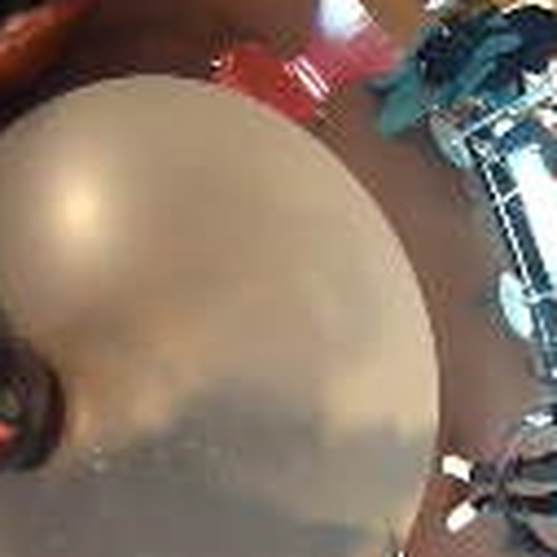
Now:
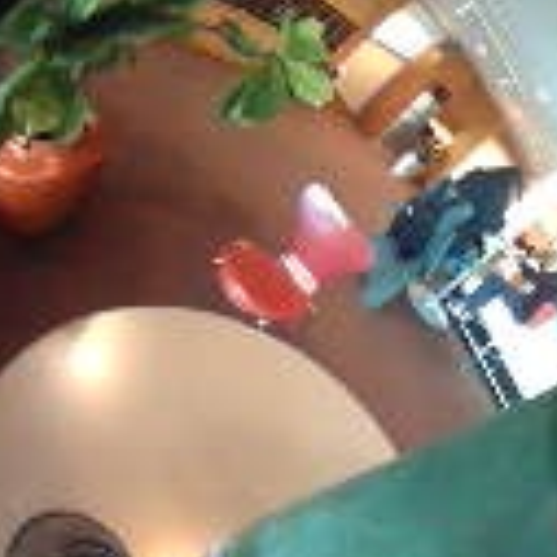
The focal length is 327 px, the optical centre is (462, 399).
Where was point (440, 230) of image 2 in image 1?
[479, 55]
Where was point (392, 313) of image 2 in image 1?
[409, 141]
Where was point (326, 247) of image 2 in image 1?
[344, 55]
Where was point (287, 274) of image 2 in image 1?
[295, 78]
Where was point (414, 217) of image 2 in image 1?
[450, 39]
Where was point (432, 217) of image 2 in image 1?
[470, 42]
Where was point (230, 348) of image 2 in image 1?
[218, 115]
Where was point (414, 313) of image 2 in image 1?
[433, 146]
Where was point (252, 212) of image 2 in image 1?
[261, 31]
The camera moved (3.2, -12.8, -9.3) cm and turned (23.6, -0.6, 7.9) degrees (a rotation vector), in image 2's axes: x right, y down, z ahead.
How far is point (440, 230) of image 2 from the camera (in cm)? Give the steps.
In image 1: (479, 55)
Lens distortion: too large to triangulate
Estimated depth ≈ 215.5 cm
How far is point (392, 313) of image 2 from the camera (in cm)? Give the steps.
In image 1: (409, 141)
Lens distortion: too large to triangulate
Estimated depth ≈ 278.6 cm
